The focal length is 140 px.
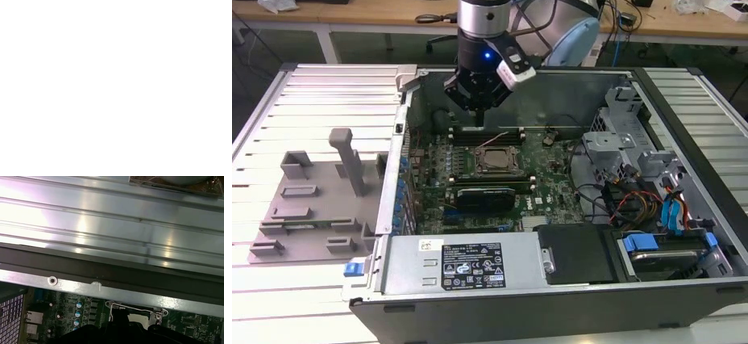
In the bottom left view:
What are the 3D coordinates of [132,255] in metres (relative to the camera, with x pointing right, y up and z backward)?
(0.038, 0.011, -0.250)

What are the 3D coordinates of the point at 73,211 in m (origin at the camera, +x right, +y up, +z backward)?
(-0.069, 0.089, -0.245)

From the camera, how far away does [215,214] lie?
0.24 m

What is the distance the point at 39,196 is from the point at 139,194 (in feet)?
0.57

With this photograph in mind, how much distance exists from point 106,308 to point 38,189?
0.24 m

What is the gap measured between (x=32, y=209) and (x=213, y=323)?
36.5 cm

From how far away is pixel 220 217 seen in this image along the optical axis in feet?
0.79

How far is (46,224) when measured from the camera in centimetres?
24.5

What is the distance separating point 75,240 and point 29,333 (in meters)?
0.17

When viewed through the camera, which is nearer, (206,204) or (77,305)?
(77,305)

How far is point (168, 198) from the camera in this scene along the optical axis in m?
0.24

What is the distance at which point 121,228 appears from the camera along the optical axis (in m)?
0.25

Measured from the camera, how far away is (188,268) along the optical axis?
246mm

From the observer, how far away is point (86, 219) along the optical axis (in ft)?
0.81

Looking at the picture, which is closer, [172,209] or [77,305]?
[77,305]

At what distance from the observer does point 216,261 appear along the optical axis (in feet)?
0.81

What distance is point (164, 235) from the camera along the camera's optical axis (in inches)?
9.72

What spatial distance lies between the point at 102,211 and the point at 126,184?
6.2 cm

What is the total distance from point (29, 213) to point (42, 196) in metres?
0.04

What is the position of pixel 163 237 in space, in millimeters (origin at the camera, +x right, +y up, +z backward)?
(92, 44, -247)

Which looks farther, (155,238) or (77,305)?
(155,238)
